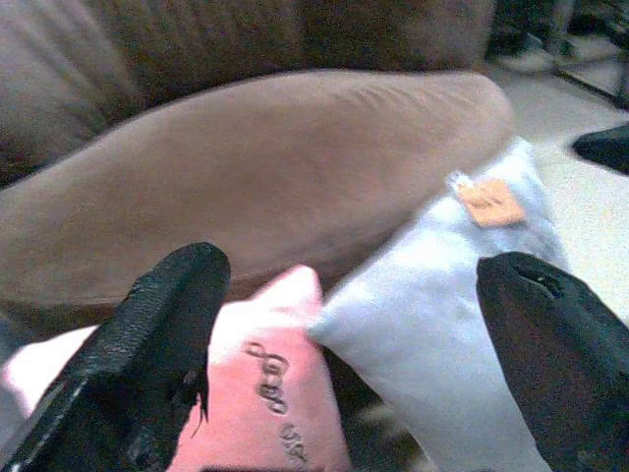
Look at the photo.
Input: How far from the camera would you say point (x=500, y=134) is in mm? No need to be exact. Leave out the unit.
Output: 497
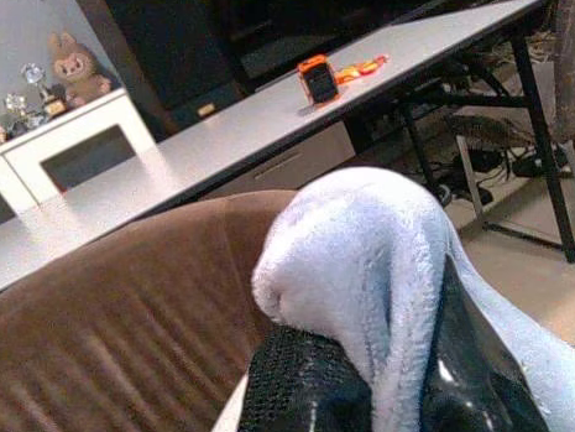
Input: How far from the camera would you say point (x=32, y=274) is in mm? No need to be exact. Leave out the unit.
Output: 760
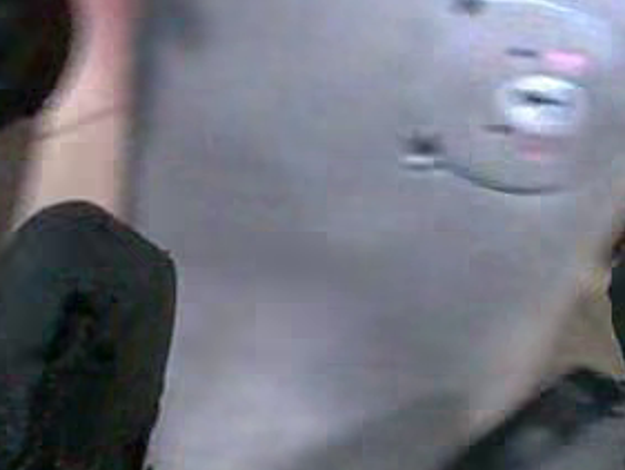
Input: How far from the camera would you say point (x=534, y=203) is in mm? No need to be exact. Leave out the unit.
Output: 364
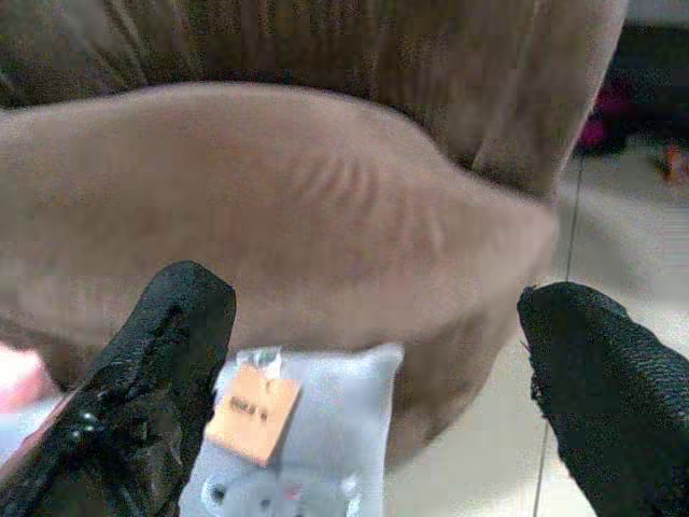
Input: How far from the camera would you say point (x=340, y=204) is in mm? No need to be exact. Leave out the unit.
Output: 394
